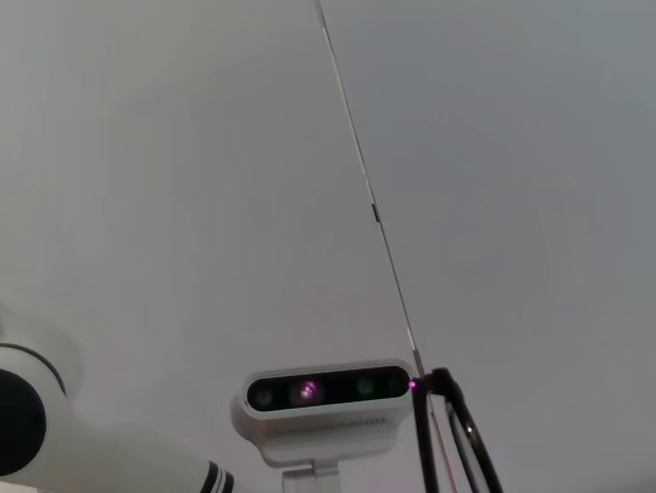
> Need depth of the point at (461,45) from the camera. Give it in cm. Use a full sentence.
The distance between the lens and the point at (461,45) is 78.5 cm.
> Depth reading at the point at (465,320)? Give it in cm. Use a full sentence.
The depth at the point at (465,320) is 79.7 cm.
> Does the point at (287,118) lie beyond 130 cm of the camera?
no
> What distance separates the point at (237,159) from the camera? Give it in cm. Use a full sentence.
The point at (237,159) lies at roughly 78.4 cm from the camera.
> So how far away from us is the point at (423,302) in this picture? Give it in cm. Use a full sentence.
The point at (423,302) is at a depth of 79.6 cm.
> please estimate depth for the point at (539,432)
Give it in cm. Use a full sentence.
The photo places the point at (539,432) at a depth of 80.2 cm.
